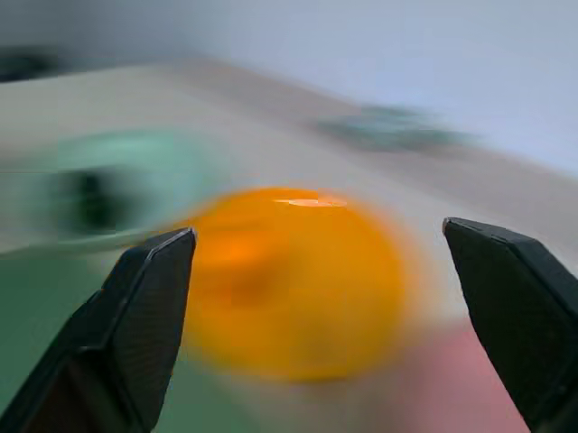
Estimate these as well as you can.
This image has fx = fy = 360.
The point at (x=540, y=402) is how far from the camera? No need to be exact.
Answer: I'd estimate 0.07m.
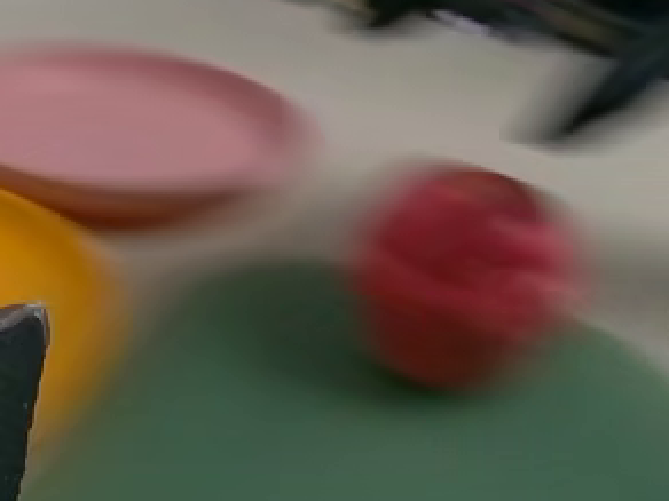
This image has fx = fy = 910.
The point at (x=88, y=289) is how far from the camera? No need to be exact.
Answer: I'd estimate 0.32m.
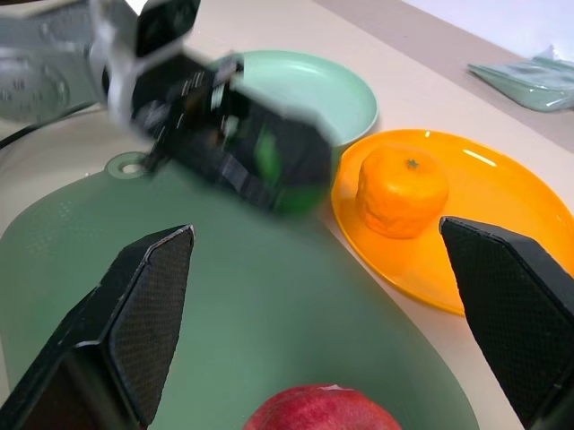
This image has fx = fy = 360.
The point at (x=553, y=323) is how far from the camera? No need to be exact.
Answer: I'd estimate 0.06m.
